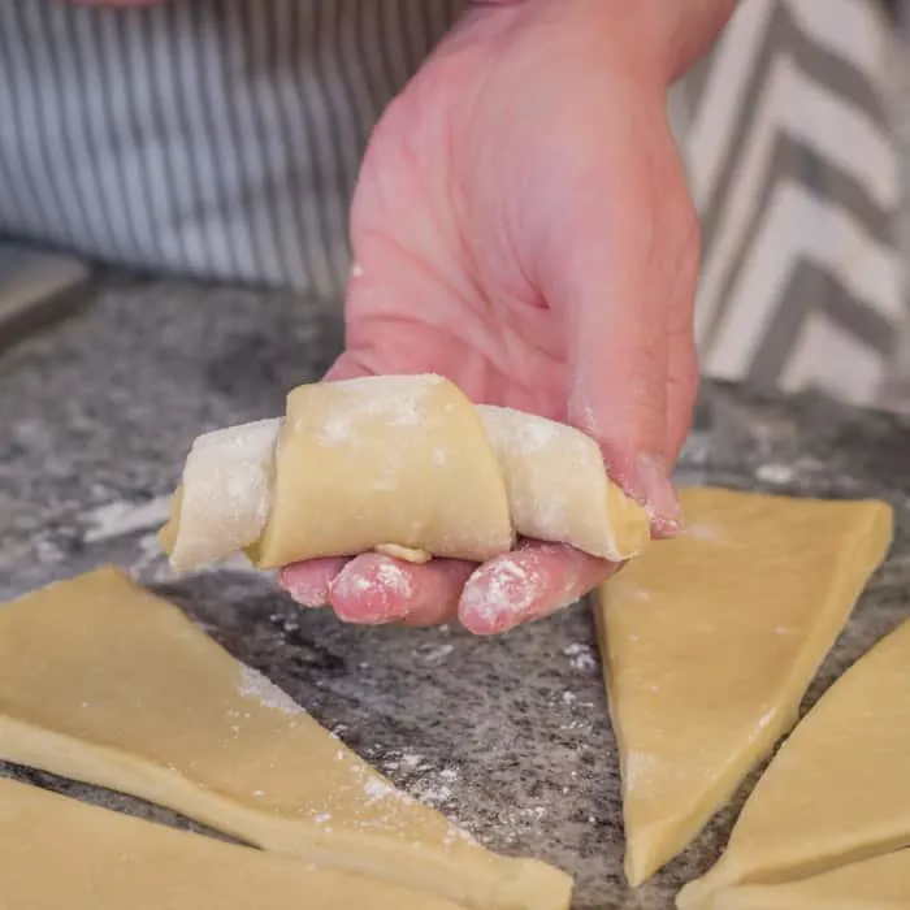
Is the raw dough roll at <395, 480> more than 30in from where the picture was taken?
No.
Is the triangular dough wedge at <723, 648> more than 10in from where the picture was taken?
Yes.
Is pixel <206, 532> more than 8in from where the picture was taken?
Yes.
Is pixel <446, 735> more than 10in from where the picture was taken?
Yes.
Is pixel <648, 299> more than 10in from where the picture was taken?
Yes.
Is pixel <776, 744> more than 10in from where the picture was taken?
Yes.
